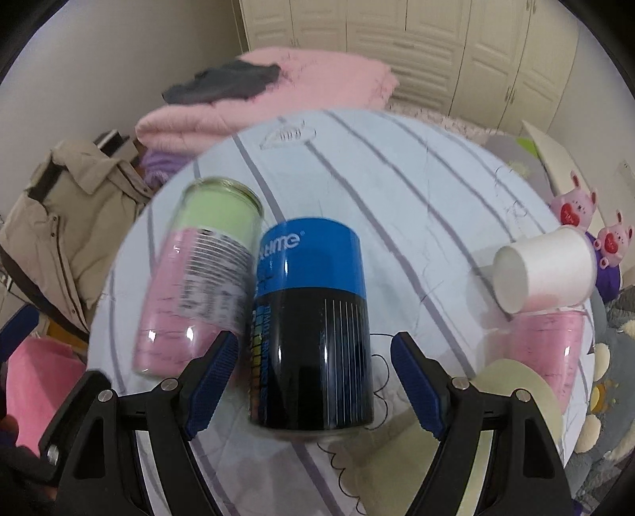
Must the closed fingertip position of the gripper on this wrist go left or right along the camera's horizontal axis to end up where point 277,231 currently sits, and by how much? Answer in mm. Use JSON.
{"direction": "left", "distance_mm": 21}

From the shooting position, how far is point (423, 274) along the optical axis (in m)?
0.18

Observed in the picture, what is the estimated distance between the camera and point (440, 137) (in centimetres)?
26.1

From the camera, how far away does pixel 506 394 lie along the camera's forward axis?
0.263 ft

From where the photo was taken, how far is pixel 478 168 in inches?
9.17

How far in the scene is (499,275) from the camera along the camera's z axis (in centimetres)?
15.6

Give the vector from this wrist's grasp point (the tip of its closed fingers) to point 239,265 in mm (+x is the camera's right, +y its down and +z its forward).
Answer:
(-45, -40, 13)

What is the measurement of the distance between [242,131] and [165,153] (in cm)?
82.8

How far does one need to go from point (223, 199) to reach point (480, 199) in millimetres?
249

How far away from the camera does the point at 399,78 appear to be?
4.098 feet

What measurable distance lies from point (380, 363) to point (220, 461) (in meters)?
0.13

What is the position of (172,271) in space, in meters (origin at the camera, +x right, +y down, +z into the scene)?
(-0.078, 0.000, 0.120)

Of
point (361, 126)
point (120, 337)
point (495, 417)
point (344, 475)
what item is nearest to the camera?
point (495, 417)

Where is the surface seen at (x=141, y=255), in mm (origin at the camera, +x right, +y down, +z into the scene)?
(-173, -17, 204)

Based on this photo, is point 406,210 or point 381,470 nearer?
point 381,470

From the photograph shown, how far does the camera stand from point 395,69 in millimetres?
1194

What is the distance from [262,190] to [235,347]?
163 mm

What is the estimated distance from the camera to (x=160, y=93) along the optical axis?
1617 millimetres

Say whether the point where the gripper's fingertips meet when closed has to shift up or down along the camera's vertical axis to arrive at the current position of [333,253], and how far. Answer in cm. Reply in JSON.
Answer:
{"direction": "up", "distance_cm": 4.6}

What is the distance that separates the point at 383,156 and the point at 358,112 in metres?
0.11

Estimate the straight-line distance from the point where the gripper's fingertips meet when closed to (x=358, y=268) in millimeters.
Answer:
45

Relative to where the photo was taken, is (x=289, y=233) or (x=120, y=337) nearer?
(x=289, y=233)

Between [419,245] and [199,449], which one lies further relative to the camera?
[419,245]

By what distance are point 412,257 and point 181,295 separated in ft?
0.55

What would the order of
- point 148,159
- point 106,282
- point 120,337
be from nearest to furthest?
point 120,337 → point 106,282 → point 148,159

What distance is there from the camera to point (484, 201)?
0.21m

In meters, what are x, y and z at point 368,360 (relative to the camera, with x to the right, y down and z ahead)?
(0.027, 0.044, 0.115)
